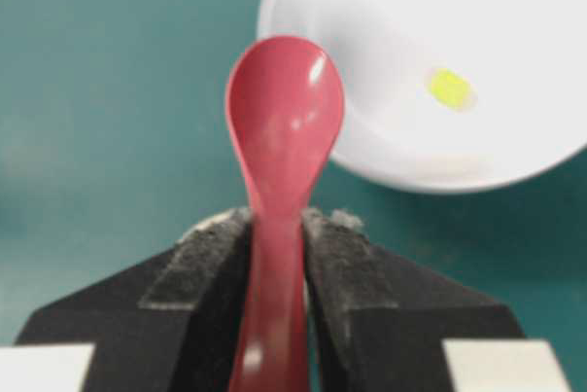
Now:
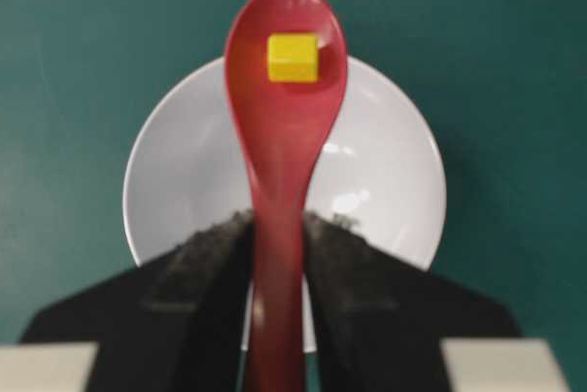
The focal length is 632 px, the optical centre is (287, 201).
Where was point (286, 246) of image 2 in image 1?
moved
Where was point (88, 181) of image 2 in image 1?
[201, 57]
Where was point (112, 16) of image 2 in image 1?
out of view
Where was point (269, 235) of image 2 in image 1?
moved
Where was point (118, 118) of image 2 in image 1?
out of view
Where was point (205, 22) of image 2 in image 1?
out of view
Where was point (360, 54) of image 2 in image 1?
out of view
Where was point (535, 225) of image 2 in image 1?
out of view
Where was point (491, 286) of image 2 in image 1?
out of view
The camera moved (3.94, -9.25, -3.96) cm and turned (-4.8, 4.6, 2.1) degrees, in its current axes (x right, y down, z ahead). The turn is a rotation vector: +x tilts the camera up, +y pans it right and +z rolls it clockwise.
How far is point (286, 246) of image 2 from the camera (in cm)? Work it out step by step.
Match in image 1: it moved, so can't triangulate
Estimated depth ≈ 16.6 cm
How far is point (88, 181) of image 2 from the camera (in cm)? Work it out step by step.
Match in image 1: (201, 57)
Lens distortion: small
Corrected for the turn = (201, 57) rotated by (4.8, -4.6, -2.1) degrees = (140, 2)
Parallax in y = 2 - 181 = -179 px
Pixels from centre = 2 - 201 = -199 px
Depth = (focal length * move down - pixels from centre * move ahead) / parallax = (632 * (-9.25) - (-199) * (-3.96)) / (-179) = (-5846 - 788.04) / (-179) = -6634.04 / (-179) = 37.1 cm
